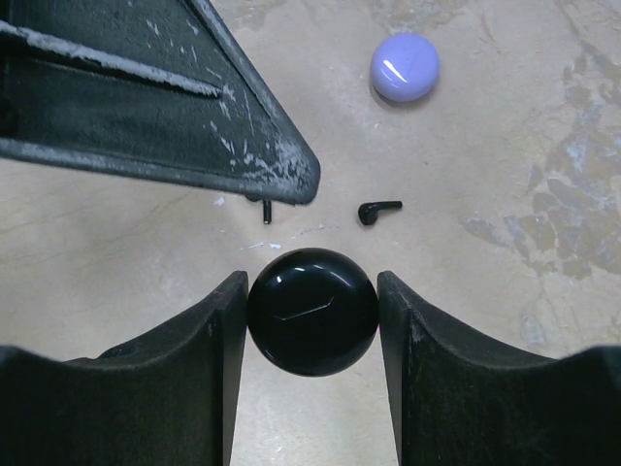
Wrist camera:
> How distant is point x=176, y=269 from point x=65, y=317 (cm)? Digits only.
9.4
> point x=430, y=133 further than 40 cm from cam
No
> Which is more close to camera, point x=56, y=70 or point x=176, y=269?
point x=56, y=70
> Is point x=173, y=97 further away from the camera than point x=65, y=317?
No
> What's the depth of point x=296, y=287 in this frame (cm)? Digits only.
13.1
